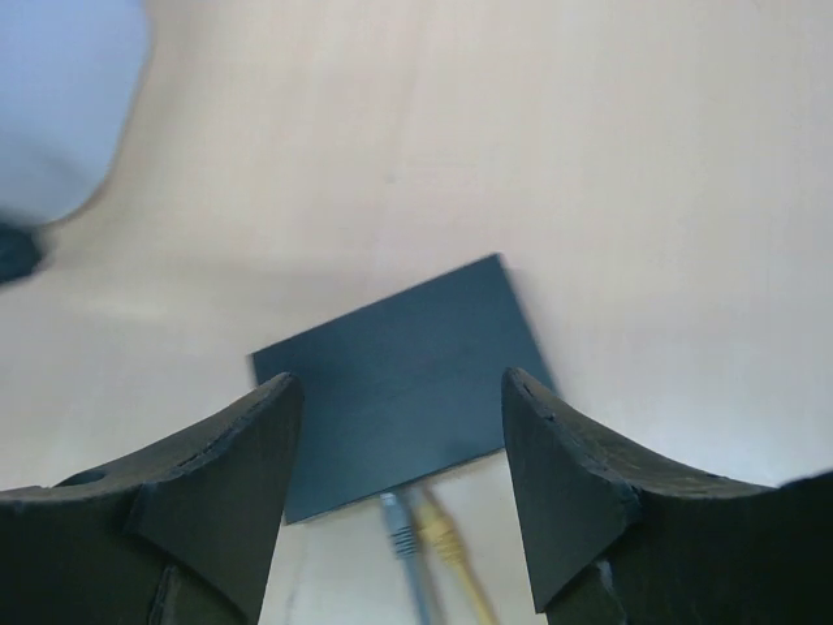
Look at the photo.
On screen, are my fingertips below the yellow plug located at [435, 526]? no
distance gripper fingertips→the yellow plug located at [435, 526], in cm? about 14.9 cm
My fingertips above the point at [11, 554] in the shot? yes
